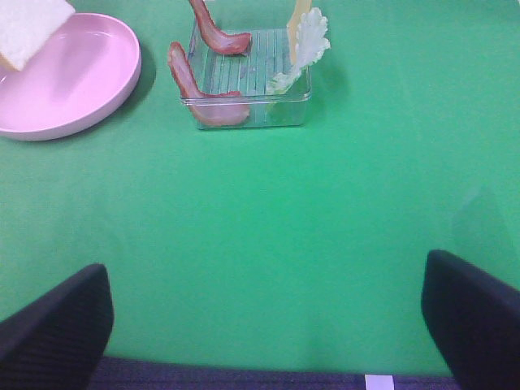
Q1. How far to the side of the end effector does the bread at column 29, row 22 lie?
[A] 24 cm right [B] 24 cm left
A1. B

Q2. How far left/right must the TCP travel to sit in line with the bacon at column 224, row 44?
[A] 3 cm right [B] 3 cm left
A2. B

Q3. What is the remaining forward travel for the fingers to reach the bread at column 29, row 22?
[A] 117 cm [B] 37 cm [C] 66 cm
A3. B

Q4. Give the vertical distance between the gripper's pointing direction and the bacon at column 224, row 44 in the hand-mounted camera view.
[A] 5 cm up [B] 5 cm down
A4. A

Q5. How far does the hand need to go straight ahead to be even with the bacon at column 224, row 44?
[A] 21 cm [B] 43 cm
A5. B

